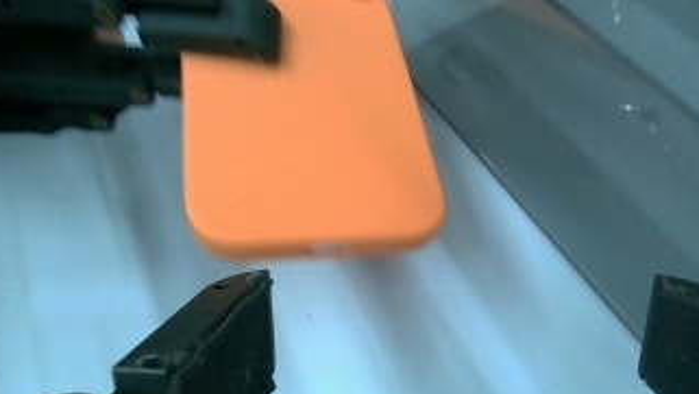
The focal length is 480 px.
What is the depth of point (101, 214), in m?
0.23
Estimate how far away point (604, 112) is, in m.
0.23
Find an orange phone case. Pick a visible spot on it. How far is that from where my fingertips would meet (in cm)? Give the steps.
Where the fingertips would meet: pixel (448, 288), depth ≈ 11.2 cm
Orange phone case: pixel (314, 181), depth ≈ 13.4 cm
Ahead = object depth - fingertip depth = 13.4 - 11.2 = 2.2 cm
Right of the fingertips ≈ -3.6 cm
Down from the fingertips ≈ -2.9 cm
Straight-line distance = sqrt(ahead^2 + right^2 + down^2) = sqrt(2.2^2 + (-3.6)^2 + (-2.9)^2) = 5.1 cm
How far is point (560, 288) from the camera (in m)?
0.19
